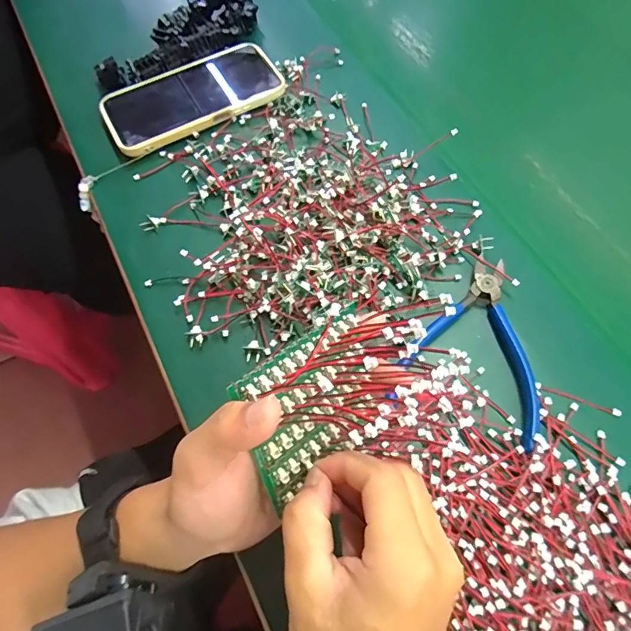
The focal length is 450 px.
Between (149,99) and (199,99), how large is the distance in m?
0.051

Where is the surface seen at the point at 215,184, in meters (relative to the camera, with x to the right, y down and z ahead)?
(-0.087, -0.114, 0.392)

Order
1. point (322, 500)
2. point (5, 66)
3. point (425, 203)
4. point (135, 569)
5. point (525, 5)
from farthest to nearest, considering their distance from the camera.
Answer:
point (525, 5)
point (5, 66)
point (425, 203)
point (135, 569)
point (322, 500)

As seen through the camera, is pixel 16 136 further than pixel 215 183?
Yes

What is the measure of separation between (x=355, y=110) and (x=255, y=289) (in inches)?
8.53

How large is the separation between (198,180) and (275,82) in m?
0.132

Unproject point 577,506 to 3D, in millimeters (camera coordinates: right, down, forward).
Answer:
(163, 119, 279)

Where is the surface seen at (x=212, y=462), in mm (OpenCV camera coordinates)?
(-45, 63, 194)

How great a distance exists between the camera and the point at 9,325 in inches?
36.38

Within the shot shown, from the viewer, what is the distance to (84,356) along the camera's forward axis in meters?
1.038

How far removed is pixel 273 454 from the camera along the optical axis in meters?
0.217

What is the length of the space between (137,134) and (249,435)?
339mm

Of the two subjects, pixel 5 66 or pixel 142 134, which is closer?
pixel 142 134

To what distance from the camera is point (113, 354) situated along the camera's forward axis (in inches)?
41.78

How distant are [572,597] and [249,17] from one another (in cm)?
56.6

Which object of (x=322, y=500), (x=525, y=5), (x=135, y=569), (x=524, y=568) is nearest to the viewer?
(x=322, y=500)

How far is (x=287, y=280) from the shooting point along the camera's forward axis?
0.336 meters

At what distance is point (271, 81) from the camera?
43.9cm

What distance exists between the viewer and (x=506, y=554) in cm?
27.0

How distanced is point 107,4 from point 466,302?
1.793 feet

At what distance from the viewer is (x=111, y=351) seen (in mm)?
1054

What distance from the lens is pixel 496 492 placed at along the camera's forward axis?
0.930ft
